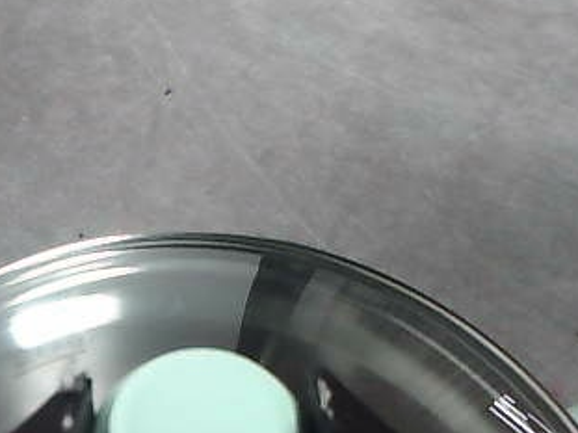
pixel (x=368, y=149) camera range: 46.7 centimeters.
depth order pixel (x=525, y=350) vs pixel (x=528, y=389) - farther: Pixel (x=525, y=350).
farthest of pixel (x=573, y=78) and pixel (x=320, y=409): Pixel (x=573, y=78).
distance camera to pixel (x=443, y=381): 18.5 centimeters.
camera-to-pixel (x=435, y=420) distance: 18.4 centimeters.
